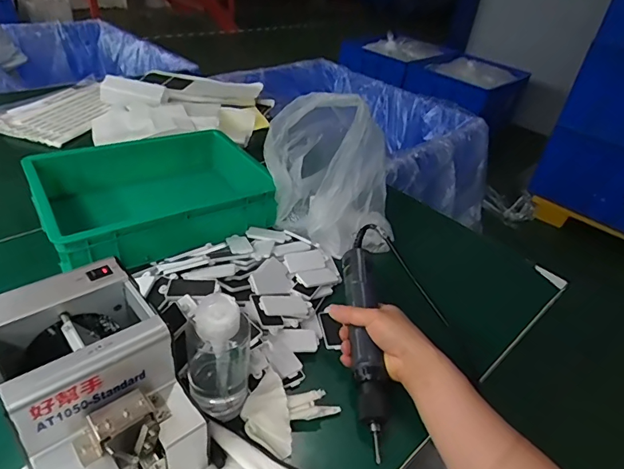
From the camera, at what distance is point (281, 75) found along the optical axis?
4.751ft

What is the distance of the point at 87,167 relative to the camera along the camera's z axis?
72.8cm

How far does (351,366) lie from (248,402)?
0.125 metres

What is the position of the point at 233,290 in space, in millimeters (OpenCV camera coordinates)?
(-100, 72, 565)

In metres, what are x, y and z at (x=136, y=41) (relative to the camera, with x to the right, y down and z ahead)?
(-0.617, -0.677, 1.550)

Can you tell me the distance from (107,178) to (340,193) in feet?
1.322

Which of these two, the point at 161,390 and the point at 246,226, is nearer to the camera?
the point at 161,390

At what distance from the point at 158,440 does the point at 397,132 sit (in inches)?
48.05

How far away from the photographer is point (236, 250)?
643 mm

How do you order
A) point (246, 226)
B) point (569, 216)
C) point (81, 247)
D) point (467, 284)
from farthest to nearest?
point (569, 216) > point (467, 284) > point (246, 226) > point (81, 247)

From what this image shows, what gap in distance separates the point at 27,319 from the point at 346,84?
51.74 inches

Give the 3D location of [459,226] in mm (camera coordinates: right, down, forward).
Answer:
(277, -16, 828)

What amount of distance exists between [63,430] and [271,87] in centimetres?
125.9

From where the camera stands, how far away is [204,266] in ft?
1.922

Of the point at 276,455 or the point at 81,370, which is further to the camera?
the point at 276,455

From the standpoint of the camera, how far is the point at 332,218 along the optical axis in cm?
68.2

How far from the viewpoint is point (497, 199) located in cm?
223.1

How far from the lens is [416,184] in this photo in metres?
1.047

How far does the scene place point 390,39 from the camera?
8.741 feet

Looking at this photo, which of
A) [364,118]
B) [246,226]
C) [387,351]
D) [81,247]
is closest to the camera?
[387,351]

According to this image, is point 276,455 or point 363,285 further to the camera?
point 363,285

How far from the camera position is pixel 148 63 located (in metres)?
1.516

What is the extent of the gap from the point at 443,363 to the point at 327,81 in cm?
128.6
